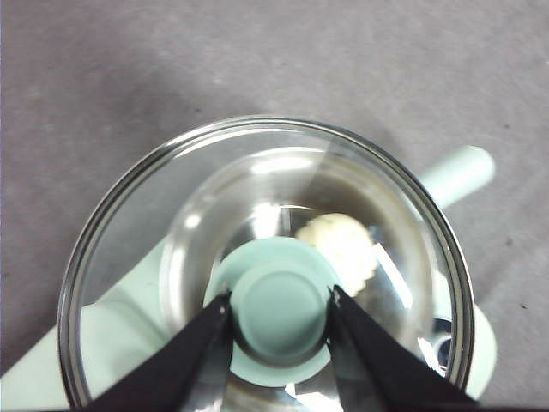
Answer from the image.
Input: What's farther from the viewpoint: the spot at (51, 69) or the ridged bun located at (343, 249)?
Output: The spot at (51, 69) is farther.
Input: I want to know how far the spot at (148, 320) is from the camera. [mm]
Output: Maybe 278mm.
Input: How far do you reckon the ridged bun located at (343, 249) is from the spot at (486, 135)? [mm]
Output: About 312mm.
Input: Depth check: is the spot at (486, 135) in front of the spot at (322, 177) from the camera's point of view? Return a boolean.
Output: False
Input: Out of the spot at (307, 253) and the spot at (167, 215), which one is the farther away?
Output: Looks like the spot at (167, 215).
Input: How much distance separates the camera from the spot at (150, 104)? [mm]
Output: I'd estimate 387mm.
